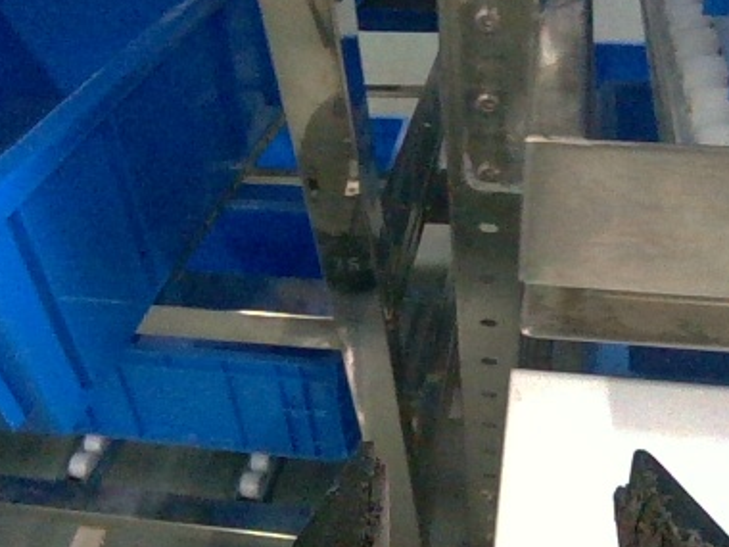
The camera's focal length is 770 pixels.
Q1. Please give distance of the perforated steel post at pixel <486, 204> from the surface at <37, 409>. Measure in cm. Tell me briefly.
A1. Around 29 centimeters.

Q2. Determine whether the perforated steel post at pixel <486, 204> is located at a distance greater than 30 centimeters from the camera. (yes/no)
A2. yes

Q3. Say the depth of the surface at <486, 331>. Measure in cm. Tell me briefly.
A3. The depth is 51 centimeters.

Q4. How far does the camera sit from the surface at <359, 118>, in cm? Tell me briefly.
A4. It's about 45 centimeters away.

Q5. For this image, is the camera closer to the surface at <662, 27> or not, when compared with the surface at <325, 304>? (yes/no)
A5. yes

